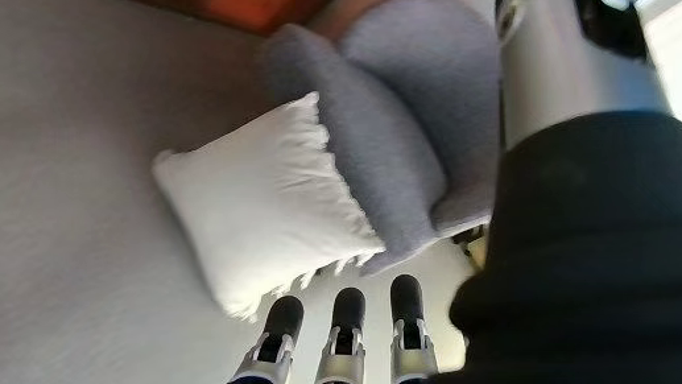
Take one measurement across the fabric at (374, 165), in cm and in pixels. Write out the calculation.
Actual size ≈ 60.8 cm
Edge pixels: (300, 27), (419, 249)
Size in the image = sqrt((419 - 300)^2 + (249 - 27)^2) = 252 px
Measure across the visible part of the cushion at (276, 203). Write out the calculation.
Actual size ≈ 33.7 cm
Edge pixels: (192, 241), (339, 176)
Size in the image = sqrt((339 - 192)^2 + (241 - 176)^2) = 161 px
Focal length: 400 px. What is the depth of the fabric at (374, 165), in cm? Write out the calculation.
Distance = focal length * actual size / size in the image = 400 * 60.8 / 252 = 96.5 cm
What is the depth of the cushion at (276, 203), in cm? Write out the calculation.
Distance = focal length * actual size / size in the image = 400 * 33.7 / 161 = 83.7 cm
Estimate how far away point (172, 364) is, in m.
0.758
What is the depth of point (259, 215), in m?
0.817
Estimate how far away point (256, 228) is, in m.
0.818
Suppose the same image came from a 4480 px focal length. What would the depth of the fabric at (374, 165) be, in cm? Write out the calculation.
Distance = focal length * actual size / size in the image = 4480 * 60.8 / 252 = 1080.9 cm
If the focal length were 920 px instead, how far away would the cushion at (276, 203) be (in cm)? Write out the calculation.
Distance = focal length * actual size / size in the image = 920 * 33.7 / 161 = 192.6 cm
